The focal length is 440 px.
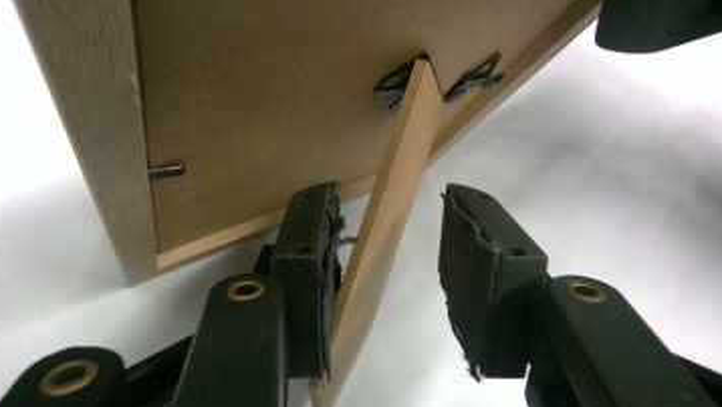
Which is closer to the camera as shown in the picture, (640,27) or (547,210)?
(640,27)

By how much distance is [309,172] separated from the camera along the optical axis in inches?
4.83

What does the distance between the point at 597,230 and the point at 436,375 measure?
108 millimetres

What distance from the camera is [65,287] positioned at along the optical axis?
12.4 cm

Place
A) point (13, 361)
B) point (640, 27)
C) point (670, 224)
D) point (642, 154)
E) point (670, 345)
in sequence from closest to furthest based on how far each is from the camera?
point (640, 27), point (13, 361), point (670, 345), point (670, 224), point (642, 154)

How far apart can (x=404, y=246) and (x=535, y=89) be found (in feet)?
0.457

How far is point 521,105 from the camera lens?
23.3 cm

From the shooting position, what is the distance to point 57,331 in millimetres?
117

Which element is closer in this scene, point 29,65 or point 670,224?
point 29,65

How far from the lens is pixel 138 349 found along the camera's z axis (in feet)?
0.395

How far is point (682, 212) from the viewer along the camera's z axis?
0.221 m

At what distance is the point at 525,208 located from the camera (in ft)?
0.631

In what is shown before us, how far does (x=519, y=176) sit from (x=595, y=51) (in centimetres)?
14.9

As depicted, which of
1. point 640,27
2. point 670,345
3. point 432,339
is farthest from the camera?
point 670,345

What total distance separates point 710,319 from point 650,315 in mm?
31

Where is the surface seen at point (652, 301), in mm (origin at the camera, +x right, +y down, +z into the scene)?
(120, 40, 182)

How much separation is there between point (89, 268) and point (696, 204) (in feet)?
0.894

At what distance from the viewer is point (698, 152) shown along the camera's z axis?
0.255 metres

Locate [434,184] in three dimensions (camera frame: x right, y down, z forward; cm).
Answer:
(3.1, -0.8, 18.6)

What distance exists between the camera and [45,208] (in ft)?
0.443

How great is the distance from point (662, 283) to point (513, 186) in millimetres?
74

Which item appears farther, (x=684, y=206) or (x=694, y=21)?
(x=684, y=206)

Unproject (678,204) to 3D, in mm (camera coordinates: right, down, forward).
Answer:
(160, 0, 223)
